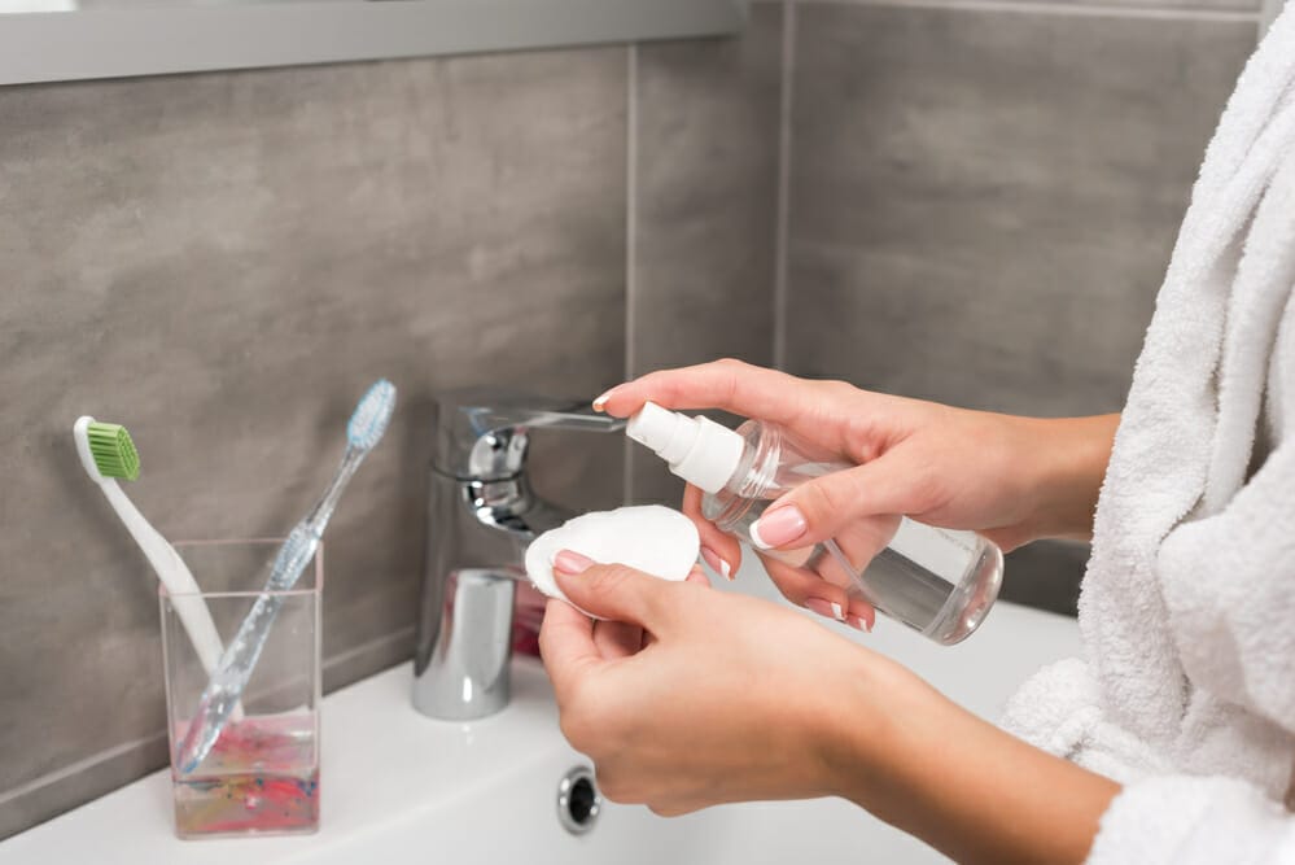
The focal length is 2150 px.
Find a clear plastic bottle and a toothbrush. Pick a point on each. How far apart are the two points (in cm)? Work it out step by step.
Clear plastic bottle: at (787, 462), depth ≈ 76.5 cm
Toothbrush: at (281, 581), depth ≈ 82.1 cm
Difference across the image ≈ 19.5 cm
Depth difference = 82.1 - 76.5 = 5.6 cm
Distance = √(difference across the image² + depth difference²) = √(19.5² + 5.6²) = 20.3 cm
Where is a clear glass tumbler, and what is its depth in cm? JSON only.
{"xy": [267, 708], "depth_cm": 81.4}
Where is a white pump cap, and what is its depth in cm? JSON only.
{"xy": [688, 445], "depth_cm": 71.5}
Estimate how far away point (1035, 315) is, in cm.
100.9
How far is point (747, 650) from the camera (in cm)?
66.3
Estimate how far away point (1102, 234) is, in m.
0.980
